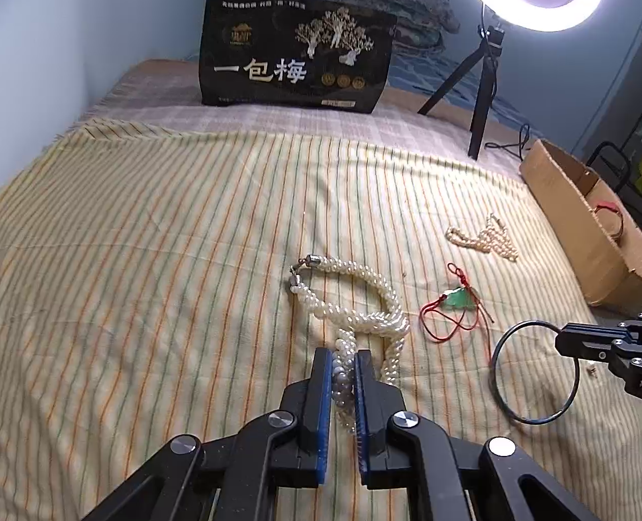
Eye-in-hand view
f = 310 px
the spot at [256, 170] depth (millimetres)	255
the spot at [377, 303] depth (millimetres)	191
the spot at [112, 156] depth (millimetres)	238
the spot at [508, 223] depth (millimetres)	289
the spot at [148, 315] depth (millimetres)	156
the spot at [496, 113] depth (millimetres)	682
